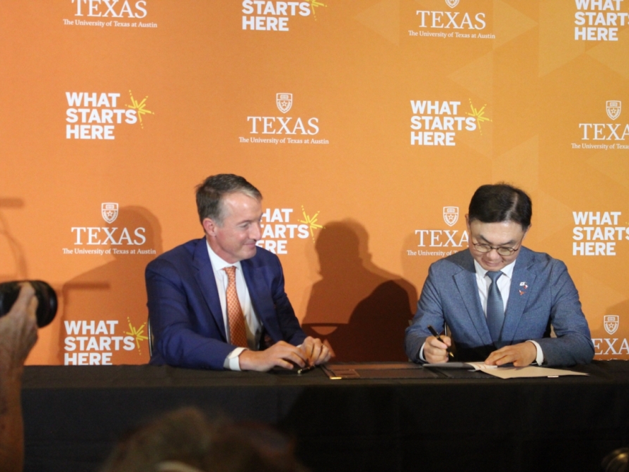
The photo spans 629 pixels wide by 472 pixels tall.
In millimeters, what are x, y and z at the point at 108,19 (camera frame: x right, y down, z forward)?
(-1119, -1177, 3445)

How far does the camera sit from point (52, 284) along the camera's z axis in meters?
3.44

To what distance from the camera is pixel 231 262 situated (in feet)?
8.59

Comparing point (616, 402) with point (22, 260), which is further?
point (22, 260)

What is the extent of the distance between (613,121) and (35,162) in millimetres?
3319

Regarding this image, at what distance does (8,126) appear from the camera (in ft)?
11.1

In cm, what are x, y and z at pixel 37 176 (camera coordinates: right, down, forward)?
(-149, -32, 340)

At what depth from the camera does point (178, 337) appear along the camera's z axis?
7.01ft

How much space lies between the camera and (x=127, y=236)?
3.48m

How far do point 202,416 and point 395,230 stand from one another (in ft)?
10.1

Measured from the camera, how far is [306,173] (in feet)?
11.8

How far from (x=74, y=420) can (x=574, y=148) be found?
3.17 m

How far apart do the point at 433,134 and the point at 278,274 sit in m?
1.45

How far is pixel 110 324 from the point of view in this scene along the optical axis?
3474 millimetres

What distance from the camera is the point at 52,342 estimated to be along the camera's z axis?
3.46 m

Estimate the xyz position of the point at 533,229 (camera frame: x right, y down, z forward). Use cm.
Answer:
(130, -4, 370)

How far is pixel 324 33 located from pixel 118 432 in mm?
2601

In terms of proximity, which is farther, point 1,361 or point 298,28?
point 298,28

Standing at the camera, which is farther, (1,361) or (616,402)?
(616,402)

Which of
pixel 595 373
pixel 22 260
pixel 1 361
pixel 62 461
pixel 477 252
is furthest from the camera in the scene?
pixel 22 260

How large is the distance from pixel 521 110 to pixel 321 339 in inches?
70.2

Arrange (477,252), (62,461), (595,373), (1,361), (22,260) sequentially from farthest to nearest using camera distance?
1. (22,260)
2. (477,252)
3. (595,373)
4. (62,461)
5. (1,361)

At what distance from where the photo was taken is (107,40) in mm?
3441
